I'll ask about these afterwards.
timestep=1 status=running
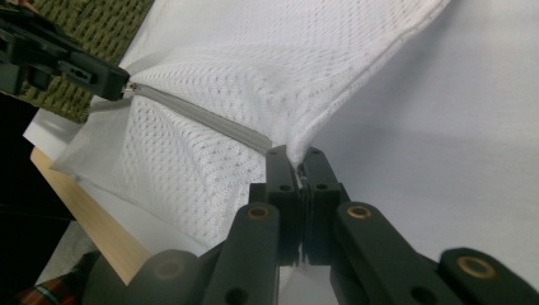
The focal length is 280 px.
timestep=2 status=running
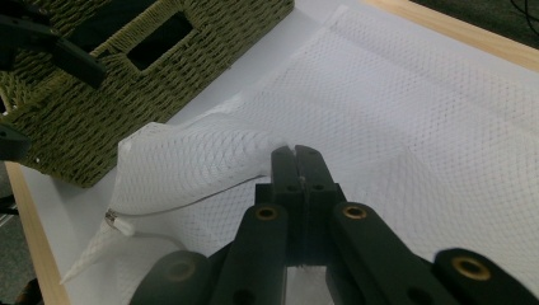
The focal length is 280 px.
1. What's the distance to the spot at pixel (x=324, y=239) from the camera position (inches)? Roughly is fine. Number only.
3
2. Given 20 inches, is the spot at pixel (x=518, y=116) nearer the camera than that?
yes
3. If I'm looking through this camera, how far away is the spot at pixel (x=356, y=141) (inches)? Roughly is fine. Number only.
11
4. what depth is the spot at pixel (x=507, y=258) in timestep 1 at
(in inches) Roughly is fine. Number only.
4
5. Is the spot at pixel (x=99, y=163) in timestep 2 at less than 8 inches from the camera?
no
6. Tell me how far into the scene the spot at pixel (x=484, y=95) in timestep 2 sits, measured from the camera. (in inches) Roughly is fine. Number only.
11
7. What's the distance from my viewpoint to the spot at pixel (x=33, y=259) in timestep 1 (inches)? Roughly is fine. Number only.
58
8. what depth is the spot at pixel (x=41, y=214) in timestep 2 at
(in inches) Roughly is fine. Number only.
14
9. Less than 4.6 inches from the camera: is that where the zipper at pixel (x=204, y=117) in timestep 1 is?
no
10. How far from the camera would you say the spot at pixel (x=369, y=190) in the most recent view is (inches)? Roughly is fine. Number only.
10
